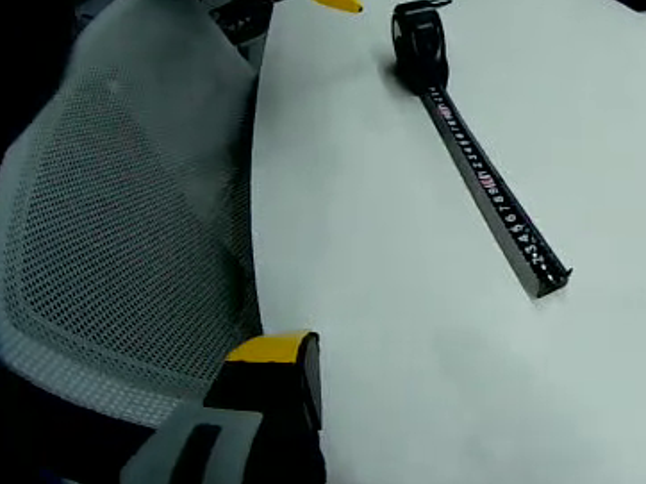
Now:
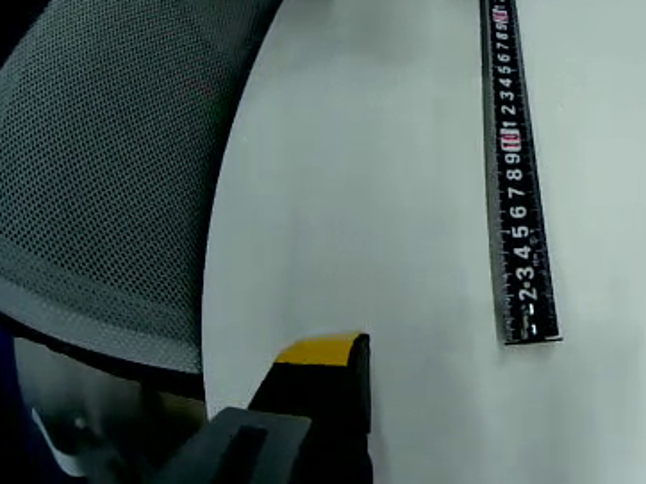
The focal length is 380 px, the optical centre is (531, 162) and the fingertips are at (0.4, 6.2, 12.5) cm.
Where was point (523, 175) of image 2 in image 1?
[505, 199]
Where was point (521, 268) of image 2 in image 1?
[527, 247]
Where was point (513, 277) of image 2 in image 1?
[525, 253]
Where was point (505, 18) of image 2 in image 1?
[448, 111]
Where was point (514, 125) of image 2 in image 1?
[486, 173]
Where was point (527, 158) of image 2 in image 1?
[503, 189]
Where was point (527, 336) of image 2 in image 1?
[549, 286]
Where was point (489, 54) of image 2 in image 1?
[450, 135]
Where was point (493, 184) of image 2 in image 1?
[488, 207]
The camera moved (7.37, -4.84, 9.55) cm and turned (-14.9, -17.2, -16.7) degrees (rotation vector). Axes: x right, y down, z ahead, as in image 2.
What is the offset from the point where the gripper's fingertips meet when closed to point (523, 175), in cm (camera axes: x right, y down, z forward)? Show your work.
Match in image 1: (505, 199)
Lens distortion: small
With the camera's turn undone = (505, 199) rotated by (14.9, 17.2, 16.7) degrees = (625, 108)
Parallax in x = 625 - 523 = 102 px
Pixels from centre = 625 - 531 = 94 px
Depth = (focal length * move right - pixels from centre * move ahead) / parallax = (380 * 7.37 - 94 * 9.55) / 102 = (2800.6 - 897.7) / 102 = 1902.9 / 102 = 18.7 cm
Right of the camera = (x - centre x) * depth / focal length = (523 - 531) * 18.7 / 380 = -0.4 cm
Down from the camera = (y - centre y) * depth / focal length = (175 - 162) * 18.7 / 380 = 0.6 cm
From the fingertips = (right, down, depth) - fingertips = (-0.4, 0.6, 18.7) - (0.4, 6.2, 12.5) = (-0.8, -5.6, 6.2) cm
Would closing now pinch that exact spot? no
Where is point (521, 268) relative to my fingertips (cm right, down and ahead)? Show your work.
Match in image 1: (527, 247)
Lens distortion: small
With the camera's turn undone = (527, 247) rotated by (14.9, 17.2, 16.7) degrees = (631, 161)
Parallax in x = 631 - 521 = 110 px
Pixels from centre = 631 - 531 = 100 px
Depth = (focal length * move right - pixels from centre * move ahead) / parallax = (380 * 7.37 - 100 * 9.55) / 110 = (2800.6 - 955) / 110 = 1845.6 / 110 = 16.8 cm
Right of the camera = (x - centre x) * depth / focal length = (521 - 531) * 16.8 / 380 = -0.4 cm
Down from the camera = (y - centre y) * depth / focal length = (268 - 162) * 16.8 / 380 = 4.7 cm
From the fingertips = (right, down, depth) - fingertips = (-0.4, 4.7, 16.8) - (0.4, 6.2, 12.5) = (-0.8, -1.5, 4.3) cm
Would closing now pinch that exact spot? no
